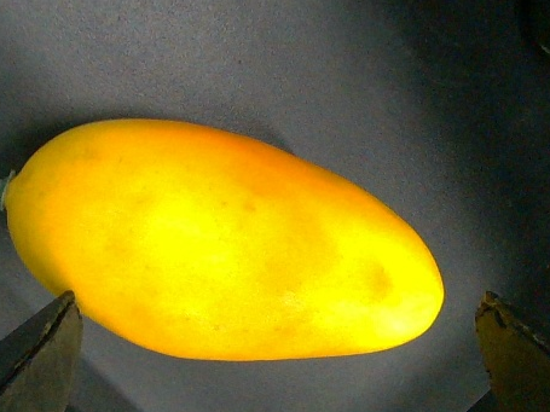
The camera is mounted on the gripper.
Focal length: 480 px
**Find the gripper displacement, left-right and up-down in the camera view, that aligns it with the mango at <223, 242>. Answer in inches.**
Left by 0.4 inches, up by 0.4 inches.

**Distance from the jaw tips to the mango at <223, 242> along the approach axis (inches)?**
About 0.3 inches.

